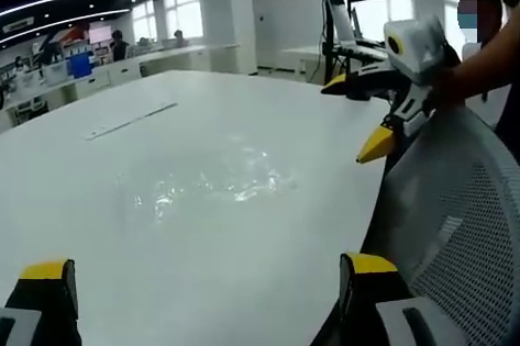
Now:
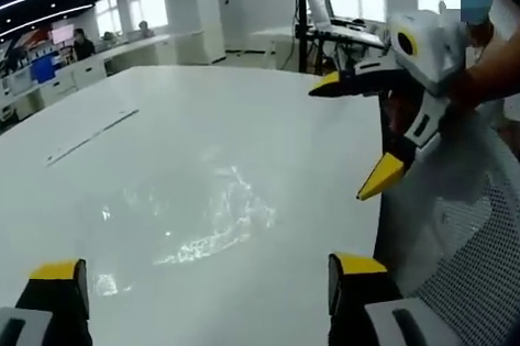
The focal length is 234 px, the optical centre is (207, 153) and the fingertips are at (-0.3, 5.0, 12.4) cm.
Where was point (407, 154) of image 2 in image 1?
[396, 125]
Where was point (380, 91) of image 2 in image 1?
[381, 90]
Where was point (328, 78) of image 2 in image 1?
[336, 79]
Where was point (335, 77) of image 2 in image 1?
[342, 78]
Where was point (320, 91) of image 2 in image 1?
[330, 90]
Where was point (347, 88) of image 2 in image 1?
[352, 86]
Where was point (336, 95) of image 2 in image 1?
[344, 93]
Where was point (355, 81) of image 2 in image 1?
[358, 81]
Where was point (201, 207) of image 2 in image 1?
[225, 183]
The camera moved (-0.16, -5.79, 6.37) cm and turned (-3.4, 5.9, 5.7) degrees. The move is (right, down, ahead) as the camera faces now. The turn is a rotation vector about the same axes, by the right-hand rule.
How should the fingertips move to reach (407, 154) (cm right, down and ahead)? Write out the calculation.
Same point in image 1: (396, 125)
Lens distortion: too large to triangulate
Estimated depth ≈ 15.2 cm
Right of the camera ≈ 18.0 cm
Down from the camera ≈ 0.1 cm
From the fingertips = (right, down, depth) − fingertips = (18.0, 0.1, 15.2) − (-0.3, 5.0, 12.4) = (18.3, -4.9, 2.8) cm
Between the fingers? no
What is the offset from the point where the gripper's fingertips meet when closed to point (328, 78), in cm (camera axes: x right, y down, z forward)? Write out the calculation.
Same point in image 1: (336, 79)
Lens distortion: too large to triangulate
Estimated depth ≈ 26.3 cm
Right of the camera ≈ 15.7 cm
Down from the camera ≈ -9.7 cm
From the fingertips = (right, down, depth) − fingertips = (15.7, -9.7, 26.3) − (-0.3, 5.0, 12.4) = (16.0, -14.7, 13.9) cm
Between the fingers? no
